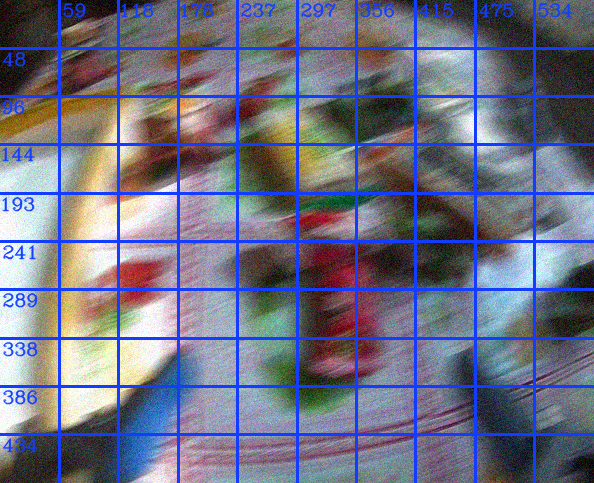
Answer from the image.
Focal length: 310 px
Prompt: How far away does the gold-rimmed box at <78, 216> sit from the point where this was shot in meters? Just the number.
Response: 0.135

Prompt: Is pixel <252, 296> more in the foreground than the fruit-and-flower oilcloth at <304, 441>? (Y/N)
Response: N.

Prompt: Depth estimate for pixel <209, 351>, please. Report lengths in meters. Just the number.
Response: 0.138

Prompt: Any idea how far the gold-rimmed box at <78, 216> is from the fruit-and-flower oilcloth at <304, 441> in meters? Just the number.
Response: 0.162

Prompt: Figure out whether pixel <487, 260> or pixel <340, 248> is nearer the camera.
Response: pixel <340, 248>

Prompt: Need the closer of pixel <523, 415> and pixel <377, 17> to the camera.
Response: pixel <523, 415>

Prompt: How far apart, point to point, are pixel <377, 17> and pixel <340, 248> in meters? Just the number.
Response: 0.440

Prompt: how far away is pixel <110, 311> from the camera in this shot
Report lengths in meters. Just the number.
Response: 0.144

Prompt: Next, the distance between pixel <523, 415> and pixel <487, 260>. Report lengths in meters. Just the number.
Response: 0.158

